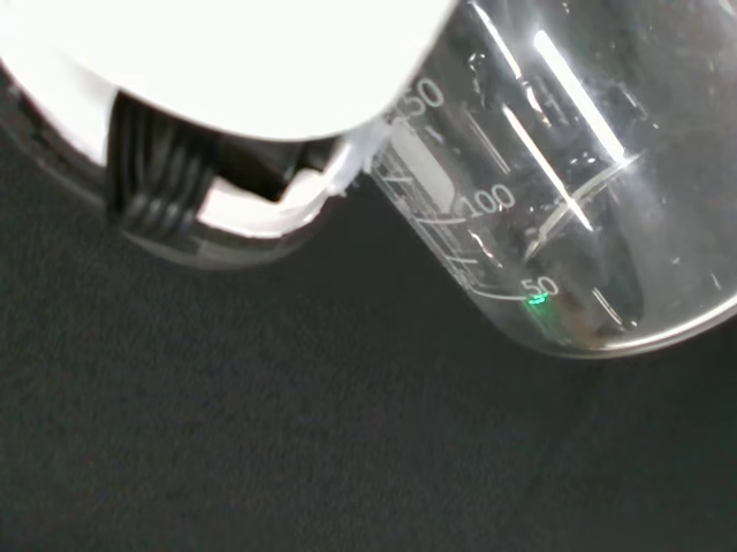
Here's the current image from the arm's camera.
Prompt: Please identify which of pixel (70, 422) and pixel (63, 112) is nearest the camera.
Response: Pixel (63, 112)

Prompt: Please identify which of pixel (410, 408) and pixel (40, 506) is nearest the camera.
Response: Pixel (40, 506)

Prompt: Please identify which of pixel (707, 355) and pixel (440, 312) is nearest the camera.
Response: Pixel (440, 312)

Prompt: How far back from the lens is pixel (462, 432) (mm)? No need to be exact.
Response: 309 mm

